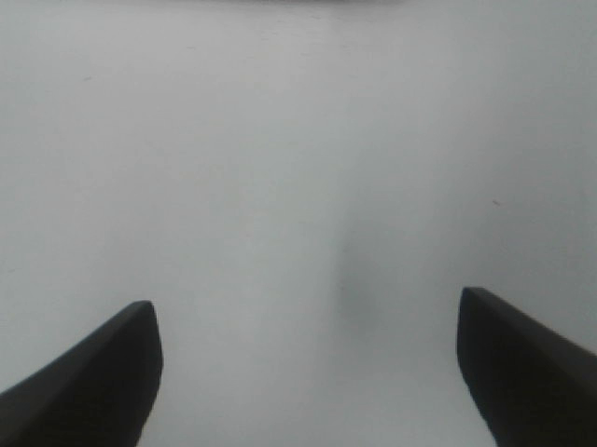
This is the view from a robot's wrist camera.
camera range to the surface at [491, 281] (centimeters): 25
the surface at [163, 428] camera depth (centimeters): 26
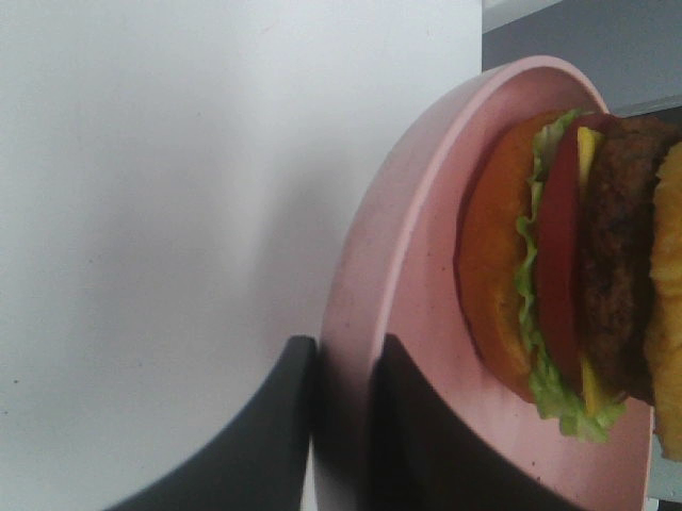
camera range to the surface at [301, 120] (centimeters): 26
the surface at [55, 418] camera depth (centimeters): 19
